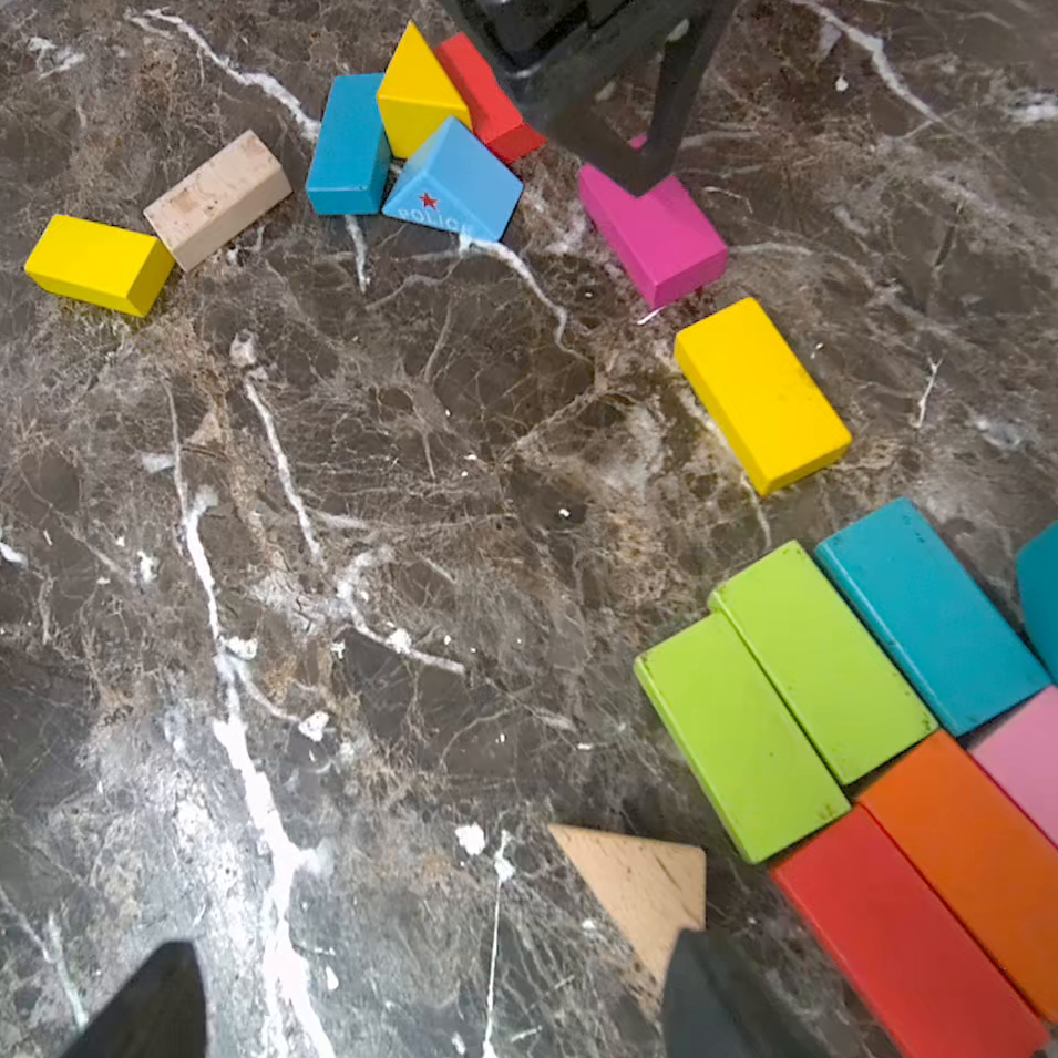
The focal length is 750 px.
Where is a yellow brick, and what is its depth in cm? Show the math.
Location: (786, 432)
Edges: (712, 315), (809, 472)
Span in the image = √((809 - 712)² + (472 - 315)²) = 185 px
True span ≈ 6.0 cm
Depth = focal length × true span / span in the image = 750 × 6.0 / 185 = 24.3 cm
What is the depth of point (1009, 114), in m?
0.273
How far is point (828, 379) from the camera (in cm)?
25.6
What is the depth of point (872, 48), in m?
0.295
